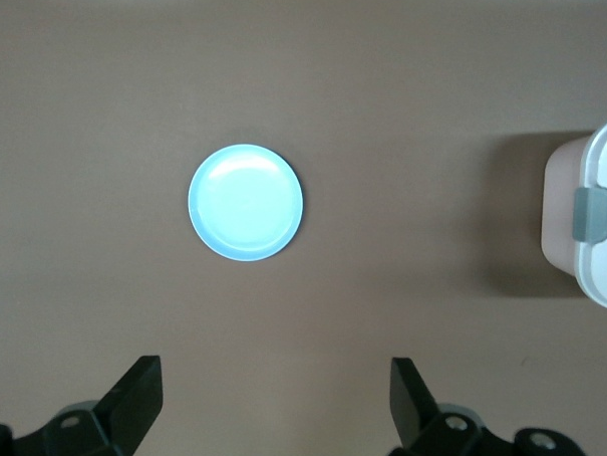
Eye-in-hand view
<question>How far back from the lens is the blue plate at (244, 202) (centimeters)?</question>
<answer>I'd estimate 63.0 cm.</answer>
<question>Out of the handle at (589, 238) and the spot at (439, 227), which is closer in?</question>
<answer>The handle at (589, 238), I think.</answer>
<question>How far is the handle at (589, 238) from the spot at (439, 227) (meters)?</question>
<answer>They're about 0.204 m apart.</answer>
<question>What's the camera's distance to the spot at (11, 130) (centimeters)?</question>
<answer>Close to 64.9 cm.</answer>
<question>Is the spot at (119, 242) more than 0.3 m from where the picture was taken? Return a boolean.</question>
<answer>True</answer>
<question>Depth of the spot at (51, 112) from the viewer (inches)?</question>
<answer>It's 25.2 in away.</answer>
